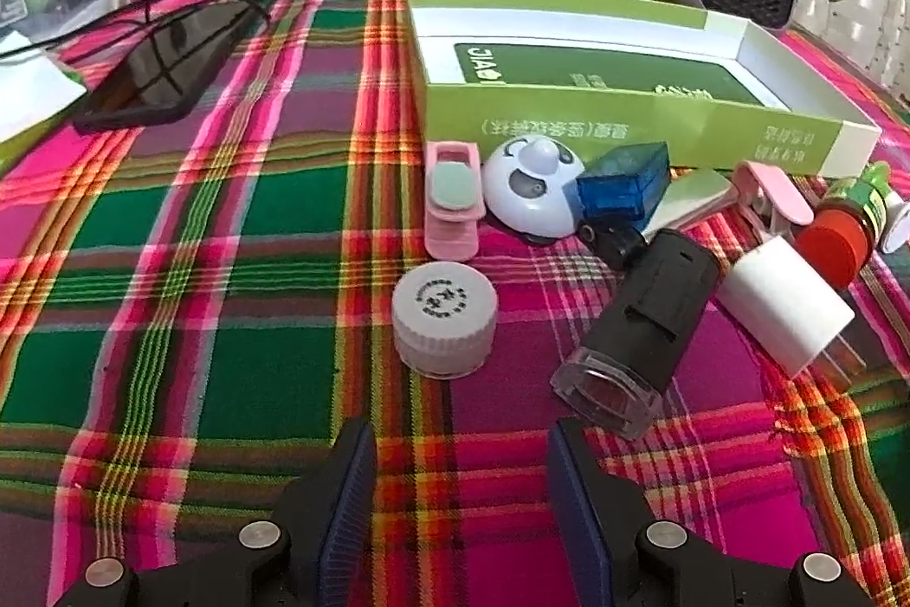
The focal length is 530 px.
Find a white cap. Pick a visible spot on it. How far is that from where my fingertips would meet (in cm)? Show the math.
Where the fingertips would meet: at (456, 435), depth ≈ 13.1 cm
White cap: at (442, 303), depth ≈ 13.4 cm
Ahead = object depth - fingertip depth = 13.4 - 13.1 = 0.3 cm
Right of the fingertips ≈ -0.4 cm
Down from the fingertips ≈ -3.3 cm
Straight-line distance = √(ahead² + right² + down²) = √(0.3² + (-0.4)² + (-3.3)²) = 3.3 cm
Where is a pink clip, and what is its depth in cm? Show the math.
Location: (456, 209)
Edges: (425, 201), (483, 202)
Apparent span = √((483 - 425)² + (202 - 201)²) = 58 px
Actual span ≈ 1.7 cm
Distance = focal length · actual span / apparent span = 530 · 1.7 / 58 = 15.5 cm
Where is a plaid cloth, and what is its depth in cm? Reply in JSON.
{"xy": [153, 326], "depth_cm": 14.6}
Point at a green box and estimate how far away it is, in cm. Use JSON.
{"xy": [596, 73], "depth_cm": 27.3}
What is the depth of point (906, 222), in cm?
17.7
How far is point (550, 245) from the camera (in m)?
0.178
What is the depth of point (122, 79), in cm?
24.6
